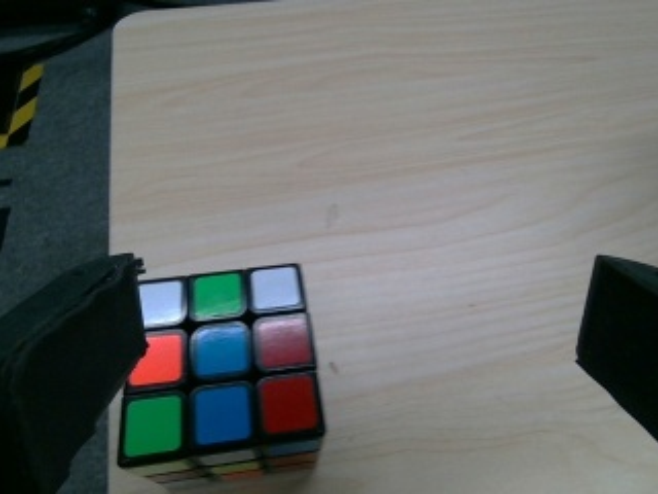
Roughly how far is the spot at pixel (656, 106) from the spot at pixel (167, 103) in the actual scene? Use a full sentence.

A string stretched from the spot at pixel (656, 106) to the spot at pixel (167, 103) would measure 0.326 metres.

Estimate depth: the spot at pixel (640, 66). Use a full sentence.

The spot at pixel (640, 66) has a depth from the camera of 0.333 metres.

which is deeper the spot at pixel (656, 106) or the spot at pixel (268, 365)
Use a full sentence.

For the spot at pixel (656, 106) versus the spot at pixel (268, 365), the deeper object is the spot at pixel (656, 106).

